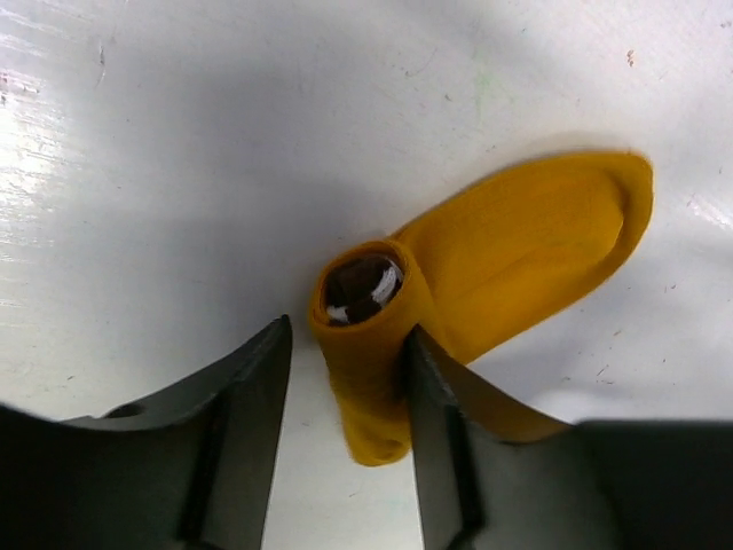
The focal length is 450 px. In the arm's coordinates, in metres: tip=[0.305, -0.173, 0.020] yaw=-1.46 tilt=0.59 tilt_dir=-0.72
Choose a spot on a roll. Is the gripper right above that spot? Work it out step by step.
Roll: pixel (364, 332)
Spot straight below the gripper: (347, 331)
Offset right in the picture ≈ -0.001 m
Offset up in the picture ≈ 0.010 m
Picture right, in the arm's axes = (cos(yaw), sin(yaw)) = (cos(-1.46), sin(-1.46)) = (0.111, -0.994)
Picture up, in the arm's axes = (-sin(yaw), cos(yaw)) = (0.994, 0.111)
Move = offset right × picture right + offset up × picture up = -0.001 × (0.111, -0.994) + 0.010 × (0.994, 0.111) = (0.010, 0.002) m
Goal = tip + move = (0.305, -0.173) + (0.010, 0.002) = (0.315, -0.171) m
Length of the move = √(0.010² + 0.002²) = 0.010 m
Lined up (within 0.02 m)? 0.010 < 0.02, so yes
